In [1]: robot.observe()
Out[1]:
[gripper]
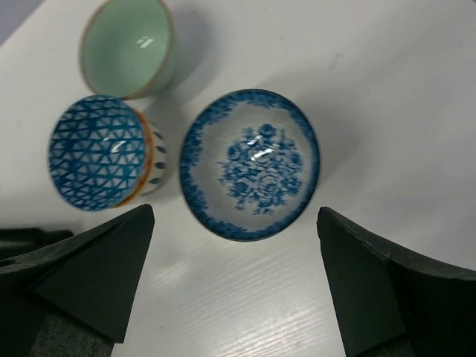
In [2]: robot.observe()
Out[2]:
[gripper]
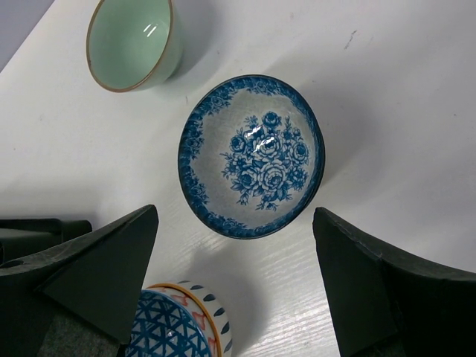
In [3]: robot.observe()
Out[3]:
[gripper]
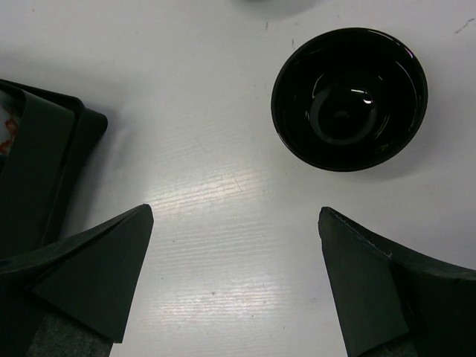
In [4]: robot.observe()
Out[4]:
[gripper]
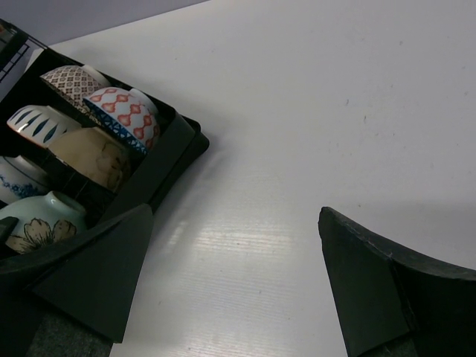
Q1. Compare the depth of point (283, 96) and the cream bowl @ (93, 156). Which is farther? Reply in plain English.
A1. It would be point (283, 96).

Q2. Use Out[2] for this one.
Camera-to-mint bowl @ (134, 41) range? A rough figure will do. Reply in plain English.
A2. About 335 mm.

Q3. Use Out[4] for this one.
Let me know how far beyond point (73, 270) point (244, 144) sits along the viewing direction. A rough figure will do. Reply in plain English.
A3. That's about 366 mm.

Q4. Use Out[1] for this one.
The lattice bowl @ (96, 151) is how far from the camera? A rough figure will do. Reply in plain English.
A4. It's roughly 338 mm from the lens.

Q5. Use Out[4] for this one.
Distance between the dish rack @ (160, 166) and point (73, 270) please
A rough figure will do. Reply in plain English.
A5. Around 314 mm, point to point.

